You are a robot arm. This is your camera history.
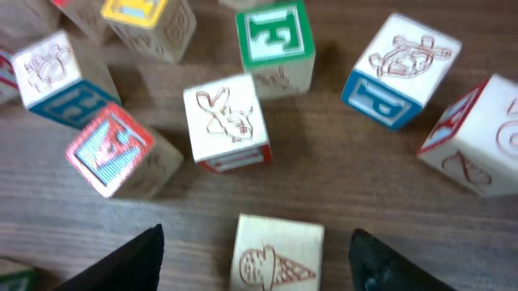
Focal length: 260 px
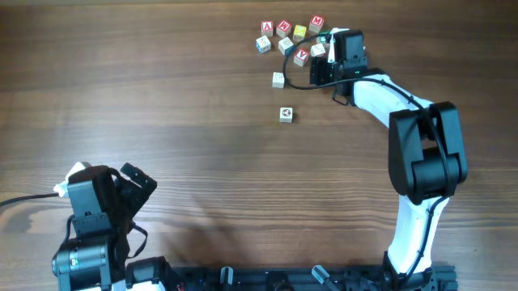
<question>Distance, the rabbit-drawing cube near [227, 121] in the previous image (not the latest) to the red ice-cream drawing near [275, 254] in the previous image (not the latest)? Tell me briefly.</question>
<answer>About 5.2 cm.</answer>
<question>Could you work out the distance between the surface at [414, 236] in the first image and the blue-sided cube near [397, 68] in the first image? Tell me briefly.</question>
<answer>Just about 7.1 cm.</answer>
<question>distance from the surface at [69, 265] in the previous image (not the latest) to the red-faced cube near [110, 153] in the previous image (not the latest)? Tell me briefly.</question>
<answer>That's roughly 6.5 cm.</answer>
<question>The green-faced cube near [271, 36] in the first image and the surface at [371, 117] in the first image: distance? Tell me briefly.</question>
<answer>They're about 6.0 cm apart.</answer>
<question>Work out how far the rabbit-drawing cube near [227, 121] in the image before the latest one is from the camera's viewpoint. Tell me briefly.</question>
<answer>About 10.3 cm from the camera.</answer>
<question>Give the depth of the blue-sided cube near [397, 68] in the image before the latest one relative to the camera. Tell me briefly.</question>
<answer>It's roughly 10.2 cm from the lens.</answer>
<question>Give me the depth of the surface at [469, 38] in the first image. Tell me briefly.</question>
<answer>About 13.3 cm from the camera.</answer>
